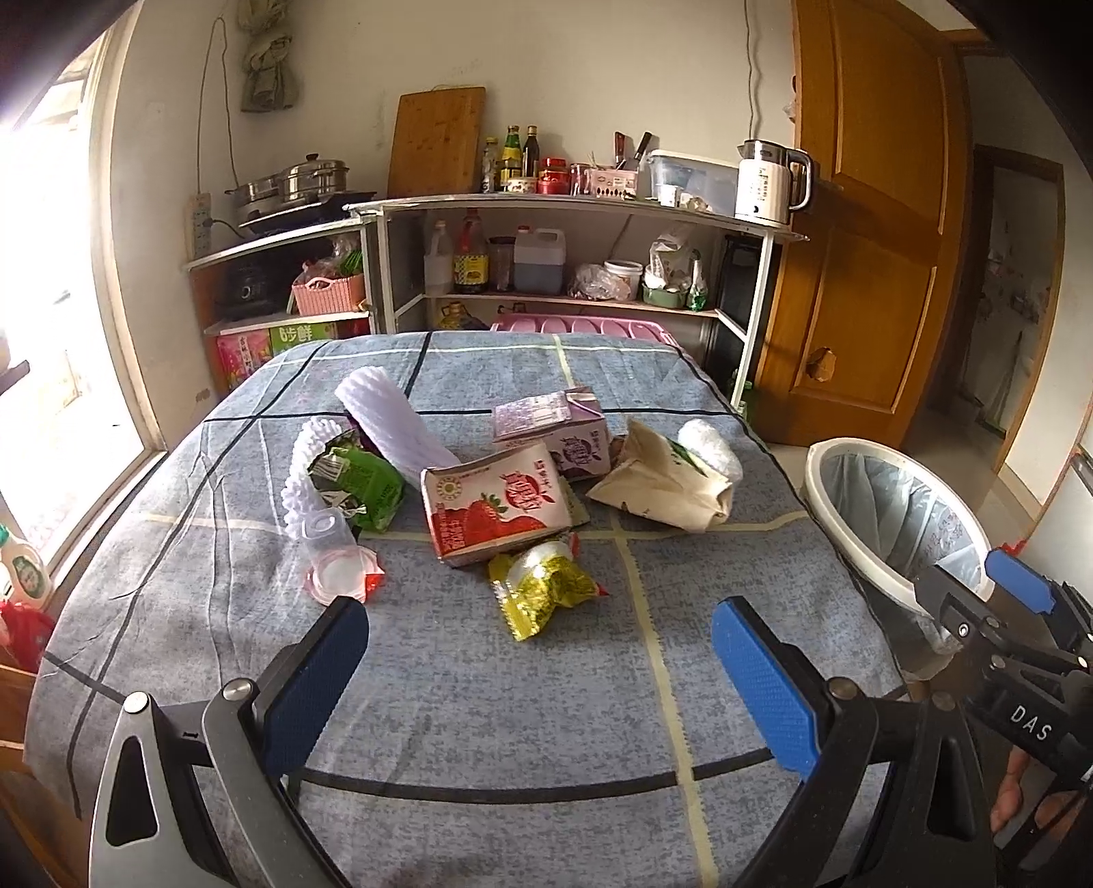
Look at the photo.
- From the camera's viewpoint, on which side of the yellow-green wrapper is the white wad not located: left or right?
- Left.
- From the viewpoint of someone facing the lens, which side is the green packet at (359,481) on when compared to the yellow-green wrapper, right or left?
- Right.
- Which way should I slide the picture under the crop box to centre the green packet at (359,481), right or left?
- Right.
